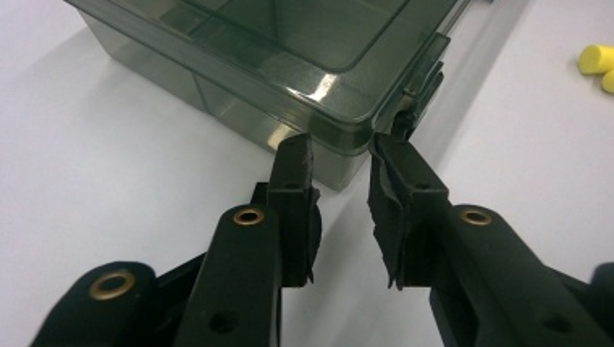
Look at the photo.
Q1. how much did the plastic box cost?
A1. i can't tell the price of the box from a photo.

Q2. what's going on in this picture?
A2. a black two-fingered gripper is in front of a see-through, dark-tinted plastic box on a white surface, with something small and yellow off to the right.

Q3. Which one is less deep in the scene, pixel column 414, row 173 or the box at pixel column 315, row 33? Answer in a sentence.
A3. Pixel column 414, row 173 is nearer.

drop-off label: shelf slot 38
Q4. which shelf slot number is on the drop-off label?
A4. slot 38

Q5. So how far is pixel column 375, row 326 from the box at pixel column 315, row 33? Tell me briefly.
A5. 3.7 in

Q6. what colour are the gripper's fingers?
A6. black

